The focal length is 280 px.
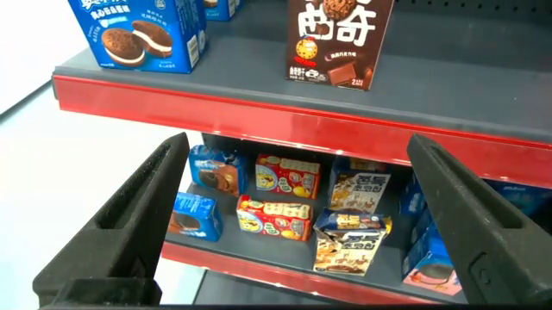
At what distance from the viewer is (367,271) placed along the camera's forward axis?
0.563 metres

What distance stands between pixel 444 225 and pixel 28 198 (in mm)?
1665

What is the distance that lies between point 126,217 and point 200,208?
0.493 meters

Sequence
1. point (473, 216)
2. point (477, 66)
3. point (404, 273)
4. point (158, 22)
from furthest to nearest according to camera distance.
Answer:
1. point (404, 273)
2. point (477, 66)
3. point (158, 22)
4. point (473, 216)

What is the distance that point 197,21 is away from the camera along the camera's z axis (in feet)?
1.032

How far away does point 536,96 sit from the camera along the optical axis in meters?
0.287

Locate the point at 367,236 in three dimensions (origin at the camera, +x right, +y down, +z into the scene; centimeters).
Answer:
(15.2, 13.1, 46.6)

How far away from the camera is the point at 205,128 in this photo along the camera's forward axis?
300mm

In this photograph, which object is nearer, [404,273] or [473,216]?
[473,216]

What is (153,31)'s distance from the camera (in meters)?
0.285

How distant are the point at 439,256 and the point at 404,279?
113 mm

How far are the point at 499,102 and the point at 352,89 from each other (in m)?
0.147

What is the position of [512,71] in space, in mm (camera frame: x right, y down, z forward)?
(273, -100, 323)

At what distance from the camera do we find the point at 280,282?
0.585 metres

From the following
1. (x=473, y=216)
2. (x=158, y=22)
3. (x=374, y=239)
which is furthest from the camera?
(x=374, y=239)

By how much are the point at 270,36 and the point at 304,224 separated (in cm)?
35.1

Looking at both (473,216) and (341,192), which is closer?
(473,216)

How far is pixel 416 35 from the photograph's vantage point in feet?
1.266

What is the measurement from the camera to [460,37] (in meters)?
0.383

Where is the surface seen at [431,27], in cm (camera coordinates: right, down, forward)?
(22.5, -18.8, 40.4)

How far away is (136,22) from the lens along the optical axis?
281mm

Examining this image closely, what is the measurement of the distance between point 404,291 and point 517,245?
0.554 metres

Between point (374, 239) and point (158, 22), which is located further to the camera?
point (374, 239)
